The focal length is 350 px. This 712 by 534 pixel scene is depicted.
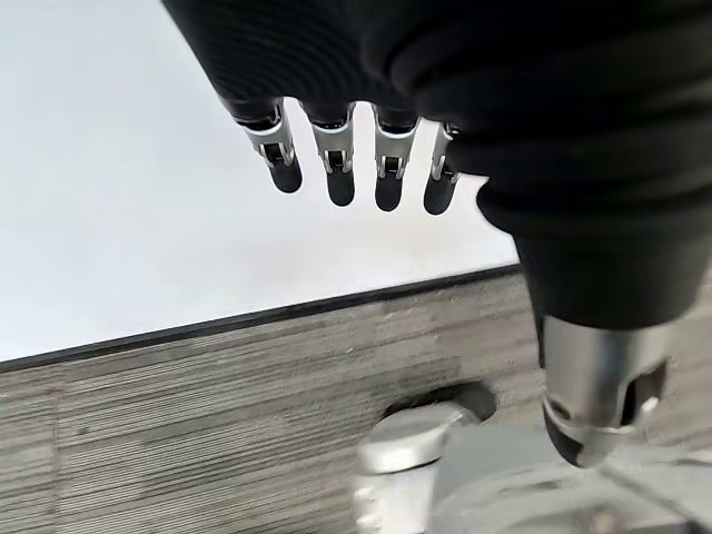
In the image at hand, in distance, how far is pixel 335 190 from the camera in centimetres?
18.3

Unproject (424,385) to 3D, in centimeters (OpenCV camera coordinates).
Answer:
(9.8, 16.5, 57.2)

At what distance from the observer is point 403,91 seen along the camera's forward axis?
0.196 feet

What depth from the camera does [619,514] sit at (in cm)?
16.8

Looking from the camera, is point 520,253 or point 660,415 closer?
point 520,253

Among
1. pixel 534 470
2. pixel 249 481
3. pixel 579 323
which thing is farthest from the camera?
pixel 249 481

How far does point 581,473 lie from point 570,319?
0.167 m

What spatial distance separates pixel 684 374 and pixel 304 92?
2.699ft

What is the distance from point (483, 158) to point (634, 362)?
4.6cm

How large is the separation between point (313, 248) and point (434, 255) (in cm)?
17.6

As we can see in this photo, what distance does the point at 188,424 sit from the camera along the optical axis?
541 millimetres

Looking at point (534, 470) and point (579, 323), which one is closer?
point (579, 323)

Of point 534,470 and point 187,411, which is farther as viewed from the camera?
point 187,411

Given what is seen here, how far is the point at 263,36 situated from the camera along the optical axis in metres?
0.063

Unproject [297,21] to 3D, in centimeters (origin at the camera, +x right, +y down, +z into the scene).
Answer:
(-1.1, -4.5, 6.0)

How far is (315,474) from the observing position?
529 mm

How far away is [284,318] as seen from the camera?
1.919 feet

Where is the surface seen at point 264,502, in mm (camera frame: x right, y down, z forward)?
(-150, 325, 522)

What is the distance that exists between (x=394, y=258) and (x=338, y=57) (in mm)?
438

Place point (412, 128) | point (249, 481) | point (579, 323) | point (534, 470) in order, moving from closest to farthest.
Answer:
point (579, 323) → point (412, 128) → point (534, 470) → point (249, 481)

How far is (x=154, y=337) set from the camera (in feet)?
1.835

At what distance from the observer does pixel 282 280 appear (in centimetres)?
50.3

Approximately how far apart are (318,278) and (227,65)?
444mm
